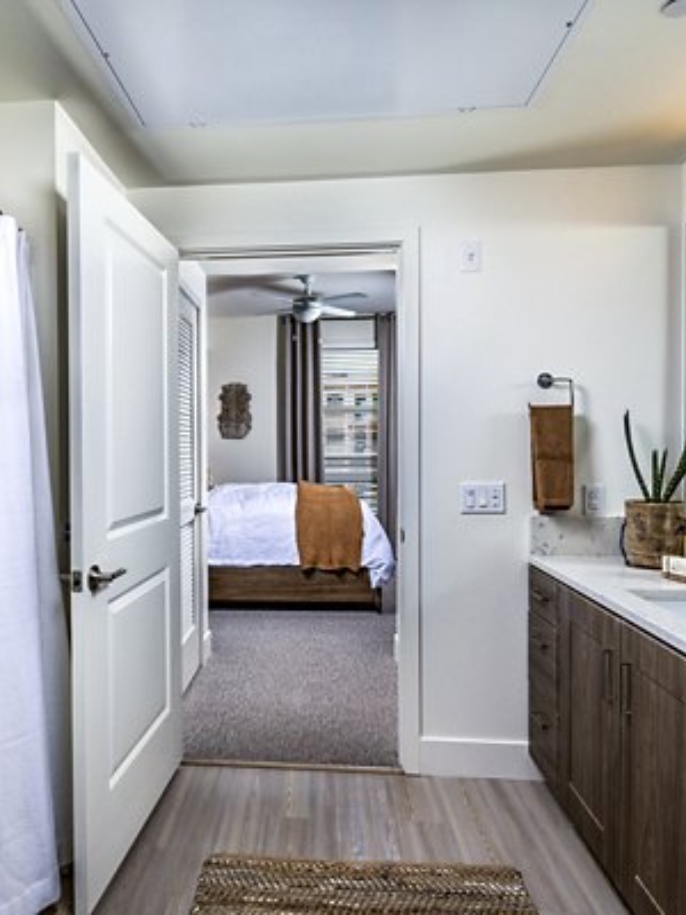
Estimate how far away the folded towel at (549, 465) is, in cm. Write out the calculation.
Edge pixels: (550, 403), (553, 512)
True size ≈ 39.2 cm
Size in pixels = sqrt((553 - 550)^2 + (512 - 403)^2) = 109 px
Focal length ≈ 590 px
Depth = focal length * true size / size in pixels = 590 * 39.2 / 109 = 212.2 cm
